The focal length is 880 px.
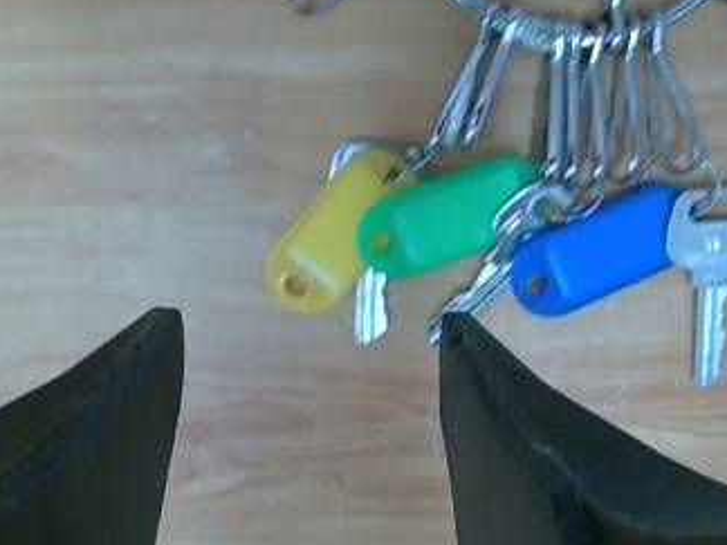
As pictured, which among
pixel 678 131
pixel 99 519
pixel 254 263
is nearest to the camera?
pixel 99 519

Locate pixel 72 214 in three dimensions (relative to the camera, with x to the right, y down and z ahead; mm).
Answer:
(-78, -16, 231)

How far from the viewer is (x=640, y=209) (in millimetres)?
212

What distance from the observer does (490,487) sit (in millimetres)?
101

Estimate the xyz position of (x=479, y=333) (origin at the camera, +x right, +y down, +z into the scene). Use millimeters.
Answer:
(17, 9, 133)

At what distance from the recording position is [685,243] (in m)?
0.215

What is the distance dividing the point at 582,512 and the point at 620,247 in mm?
154

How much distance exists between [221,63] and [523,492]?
0.159 meters

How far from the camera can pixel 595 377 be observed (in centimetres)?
23.2

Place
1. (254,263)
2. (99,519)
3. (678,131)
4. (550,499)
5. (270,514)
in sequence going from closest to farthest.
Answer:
(550,499)
(99,519)
(678,131)
(254,263)
(270,514)

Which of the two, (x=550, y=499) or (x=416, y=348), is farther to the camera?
(x=416, y=348)

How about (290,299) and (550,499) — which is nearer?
(550,499)

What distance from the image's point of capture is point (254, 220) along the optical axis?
22.7 cm

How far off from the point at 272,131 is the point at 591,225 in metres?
0.082

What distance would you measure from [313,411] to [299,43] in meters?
0.099

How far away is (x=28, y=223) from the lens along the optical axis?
23.3cm

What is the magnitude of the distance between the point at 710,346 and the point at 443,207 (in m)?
0.078

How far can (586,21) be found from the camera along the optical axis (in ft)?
0.670

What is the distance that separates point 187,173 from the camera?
22.5 centimetres

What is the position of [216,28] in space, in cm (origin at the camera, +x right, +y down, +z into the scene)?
(-3.6, -6.1, 21.2)

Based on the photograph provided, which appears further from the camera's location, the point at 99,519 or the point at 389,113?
the point at 389,113

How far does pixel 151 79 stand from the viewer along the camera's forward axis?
218 millimetres

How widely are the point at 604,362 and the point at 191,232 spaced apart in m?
0.113
